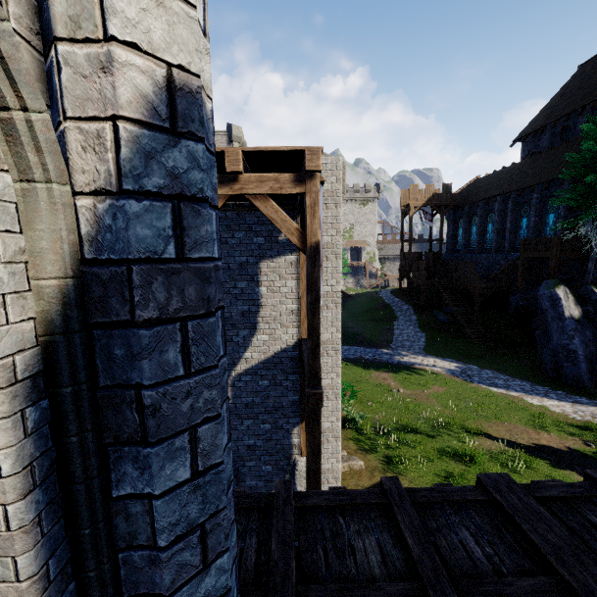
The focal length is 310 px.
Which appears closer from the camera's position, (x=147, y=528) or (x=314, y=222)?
(x=147, y=528)

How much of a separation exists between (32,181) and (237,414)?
10.1 metres

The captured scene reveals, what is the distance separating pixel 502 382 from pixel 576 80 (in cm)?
2981

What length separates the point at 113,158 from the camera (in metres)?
1.11

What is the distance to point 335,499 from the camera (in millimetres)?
2765

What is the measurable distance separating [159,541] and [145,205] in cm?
139

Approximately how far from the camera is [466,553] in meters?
2.28

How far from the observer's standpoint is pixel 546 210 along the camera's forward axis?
2708 cm

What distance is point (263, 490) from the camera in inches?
414

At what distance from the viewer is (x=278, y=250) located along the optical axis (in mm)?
9466

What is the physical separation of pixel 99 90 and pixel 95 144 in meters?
0.18

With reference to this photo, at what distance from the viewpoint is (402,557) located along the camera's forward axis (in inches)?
88.9

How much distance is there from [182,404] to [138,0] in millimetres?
1509

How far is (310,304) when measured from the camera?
5791 mm

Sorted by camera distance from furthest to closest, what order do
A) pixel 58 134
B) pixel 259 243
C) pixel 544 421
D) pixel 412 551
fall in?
pixel 544 421 > pixel 259 243 > pixel 412 551 > pixel 58 134

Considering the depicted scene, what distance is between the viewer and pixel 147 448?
4.13 ft

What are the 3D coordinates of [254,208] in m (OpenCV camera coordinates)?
(-1.30, -2.65, 9.28)

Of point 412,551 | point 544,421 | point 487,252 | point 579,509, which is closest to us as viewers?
point 412,551

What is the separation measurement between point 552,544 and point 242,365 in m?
8.46

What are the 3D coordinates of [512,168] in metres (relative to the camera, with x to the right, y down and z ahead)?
(22.00, -13.41, 32.81)

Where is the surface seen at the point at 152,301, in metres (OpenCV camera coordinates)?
(-0.57, 0.01, 1.21)

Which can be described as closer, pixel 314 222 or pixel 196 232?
pixel 196 232

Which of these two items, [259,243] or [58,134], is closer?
[58,134]
